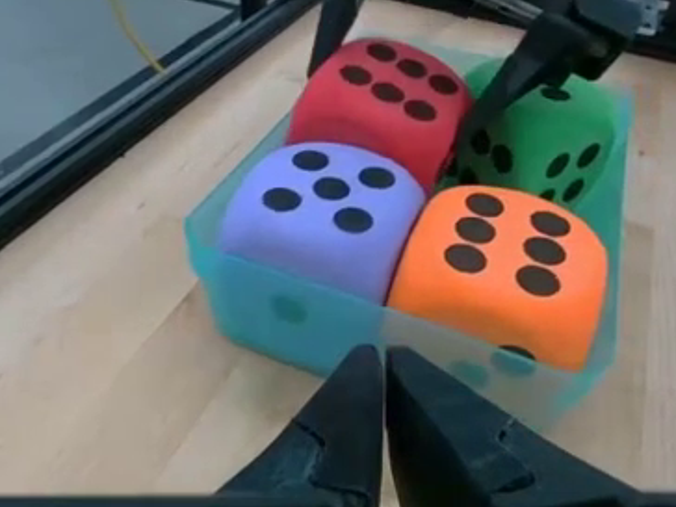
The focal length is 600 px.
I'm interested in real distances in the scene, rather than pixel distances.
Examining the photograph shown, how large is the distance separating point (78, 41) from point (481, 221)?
247.5cm

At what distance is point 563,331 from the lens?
0.236 metres

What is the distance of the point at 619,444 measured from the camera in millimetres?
281

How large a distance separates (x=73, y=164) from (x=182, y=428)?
0.201m

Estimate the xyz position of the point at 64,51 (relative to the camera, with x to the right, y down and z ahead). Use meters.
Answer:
(-1.044, -0.771, 2.263)

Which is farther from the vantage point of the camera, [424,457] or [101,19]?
[101,19]

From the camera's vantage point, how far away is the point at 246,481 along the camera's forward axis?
60 mm

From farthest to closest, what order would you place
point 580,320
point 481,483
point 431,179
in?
point 431,179 → point 580,320 → point 481,483

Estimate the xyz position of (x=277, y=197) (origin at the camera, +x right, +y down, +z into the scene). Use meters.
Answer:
(-0.027, -0.025, 0.268)

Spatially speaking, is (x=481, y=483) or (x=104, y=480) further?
(x=104, y=480)

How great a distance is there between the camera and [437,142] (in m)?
0.304

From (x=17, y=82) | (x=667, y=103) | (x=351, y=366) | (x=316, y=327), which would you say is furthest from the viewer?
(x=17, y=82)

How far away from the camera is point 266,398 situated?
0.285 metres

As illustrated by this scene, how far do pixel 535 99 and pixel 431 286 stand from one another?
0.151m

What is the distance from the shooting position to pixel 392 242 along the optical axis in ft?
0.835

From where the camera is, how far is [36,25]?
2.419m

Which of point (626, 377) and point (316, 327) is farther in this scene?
point (626, 377)

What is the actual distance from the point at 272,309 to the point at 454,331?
0.268 feet

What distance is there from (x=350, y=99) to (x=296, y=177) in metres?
0.056

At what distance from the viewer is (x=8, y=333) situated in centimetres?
30.1

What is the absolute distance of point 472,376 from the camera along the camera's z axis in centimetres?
24.3

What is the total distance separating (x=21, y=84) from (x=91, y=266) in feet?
6.812

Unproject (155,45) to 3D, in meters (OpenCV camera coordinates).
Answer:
(-0.720, -0.817, 2.350)
